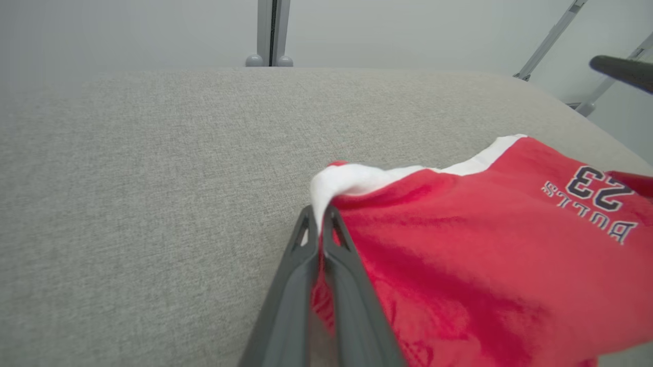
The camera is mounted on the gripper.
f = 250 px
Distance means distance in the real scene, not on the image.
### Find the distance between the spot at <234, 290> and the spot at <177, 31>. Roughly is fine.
56 cm.

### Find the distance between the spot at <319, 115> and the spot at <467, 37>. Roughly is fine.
80 cm.

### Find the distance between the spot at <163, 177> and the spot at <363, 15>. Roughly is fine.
63 cm.

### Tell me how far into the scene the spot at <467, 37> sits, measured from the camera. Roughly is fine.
75 cm.

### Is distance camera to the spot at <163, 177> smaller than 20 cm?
Yes.

